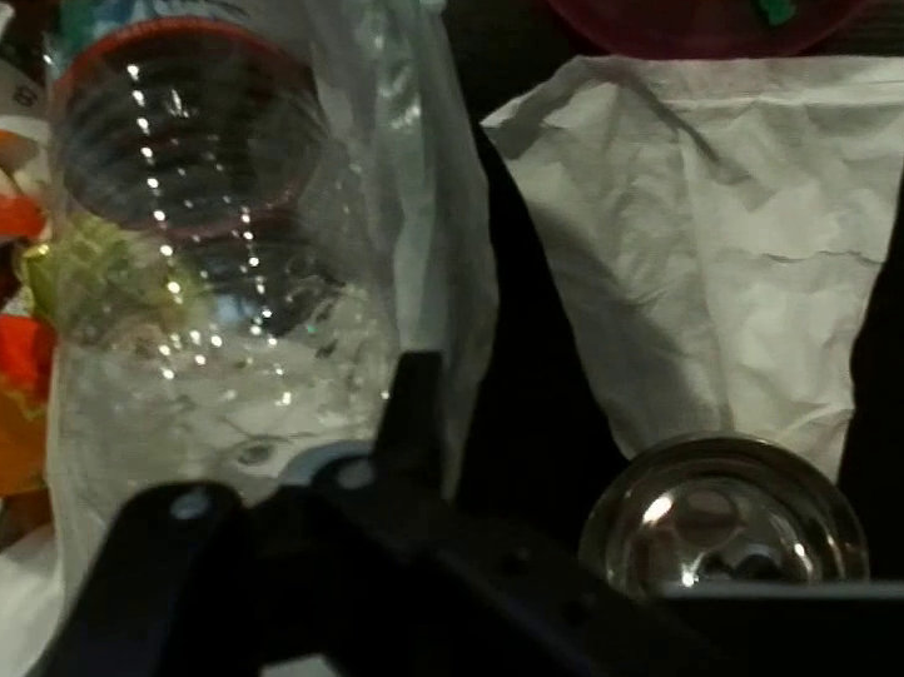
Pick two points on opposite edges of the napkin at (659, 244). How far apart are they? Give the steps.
Actual size ≈ 15.8 cm
Edge pixels: (538, 232), (878, 268)
Size in pixels = √((878 − 538)² + (268 − 232)²) = 342 px
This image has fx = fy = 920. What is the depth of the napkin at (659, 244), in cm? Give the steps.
Depth = focal length × actual size ÷ size in pixels = 920 × 15.8 ÷ 342 = 42.5 cm
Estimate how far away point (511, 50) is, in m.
0.429
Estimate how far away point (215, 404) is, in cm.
23.2
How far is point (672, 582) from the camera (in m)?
0.424
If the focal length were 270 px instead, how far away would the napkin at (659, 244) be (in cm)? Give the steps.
Depth = focal length × actual size ÷ size in pixels = 270 × 15.8 ÷ 342 = 12.5 cm
